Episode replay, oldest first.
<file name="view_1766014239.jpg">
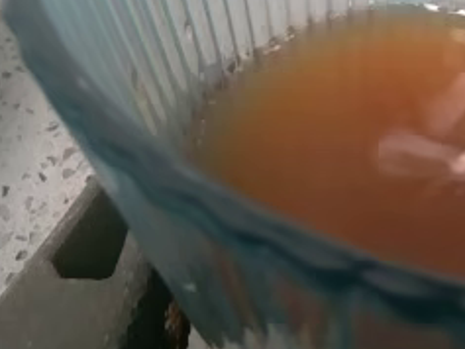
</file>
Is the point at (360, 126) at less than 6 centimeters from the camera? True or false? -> False.
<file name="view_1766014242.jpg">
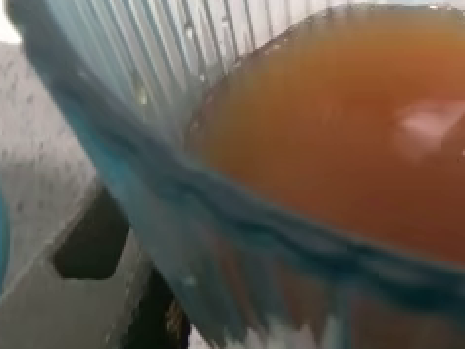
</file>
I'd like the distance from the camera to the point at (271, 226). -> Roughly 4.6 centimeters.
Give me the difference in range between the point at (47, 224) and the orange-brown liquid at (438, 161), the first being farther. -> Roughly 18.8 centimeters.
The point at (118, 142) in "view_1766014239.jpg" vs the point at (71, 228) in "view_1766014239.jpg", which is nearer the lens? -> The point at (118, 142) in "view_1766014239.jpg".
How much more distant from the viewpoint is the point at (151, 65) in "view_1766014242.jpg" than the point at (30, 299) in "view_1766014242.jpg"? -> Roughly 2.1 centimeters.
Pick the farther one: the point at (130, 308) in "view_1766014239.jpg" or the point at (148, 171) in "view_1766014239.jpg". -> The point at (130, 308) in "view_1766014239.jpg".
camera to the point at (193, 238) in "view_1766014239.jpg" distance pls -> Roughly 5.4 centimeters.
